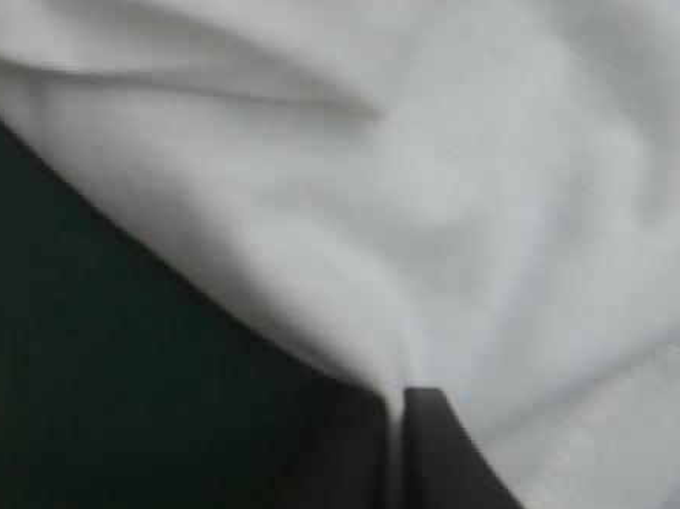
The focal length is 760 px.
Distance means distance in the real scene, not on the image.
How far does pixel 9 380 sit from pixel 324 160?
5.7cm

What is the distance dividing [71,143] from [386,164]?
4.7cm

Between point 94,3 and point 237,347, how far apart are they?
2.12 inches

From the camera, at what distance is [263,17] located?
11.2 cm

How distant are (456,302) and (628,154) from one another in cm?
4.0

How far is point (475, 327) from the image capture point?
12.4 centimetres

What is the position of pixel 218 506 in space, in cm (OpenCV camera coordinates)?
(-1.9, 3.9, 12.0)

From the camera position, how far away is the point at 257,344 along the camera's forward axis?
120 millimetres

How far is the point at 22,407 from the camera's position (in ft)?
0.382

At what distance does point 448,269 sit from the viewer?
0.404 ft

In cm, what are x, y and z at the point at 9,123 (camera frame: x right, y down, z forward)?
(-4.7, -1.9, 11.4)

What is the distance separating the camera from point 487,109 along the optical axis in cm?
12.6

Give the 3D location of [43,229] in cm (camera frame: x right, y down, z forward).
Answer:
(-4.3, -0.4, 11.6)

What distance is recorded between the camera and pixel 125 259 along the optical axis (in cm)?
11.7

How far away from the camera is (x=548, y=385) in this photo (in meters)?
0.126

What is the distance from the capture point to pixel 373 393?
0.372 ft

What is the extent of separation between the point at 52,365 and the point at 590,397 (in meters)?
0.088

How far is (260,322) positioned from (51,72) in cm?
4.7
